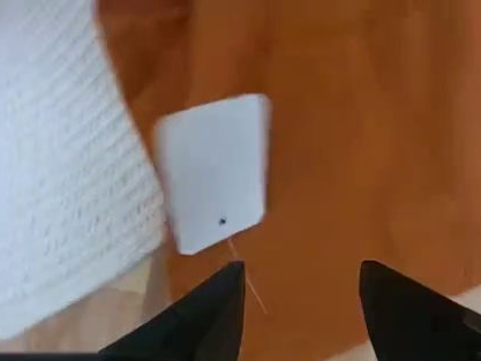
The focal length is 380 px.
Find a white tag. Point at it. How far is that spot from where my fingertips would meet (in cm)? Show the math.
Where the fingertips would meet: pixel (303, 273), depth ≈ 10.9 cm
White tag: pixel (211, 136), depth ≈ 13.6 cm
Ahead = object depth - fingertip depth = 13.6 - 10.9 = 2.7 cm
Right of the fingertips ≈ -3.1 cm
Down from the fingertips ≈ -4.5 cm
Total distance = sqrt(ahead^2 + right^2 + down^2) = sqrt(2.7^2 + (-3.1)^2 + (-4.5)^2) = 6.1 cm
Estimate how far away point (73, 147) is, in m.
0.136
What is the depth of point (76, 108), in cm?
13.6
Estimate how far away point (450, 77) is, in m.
0.148
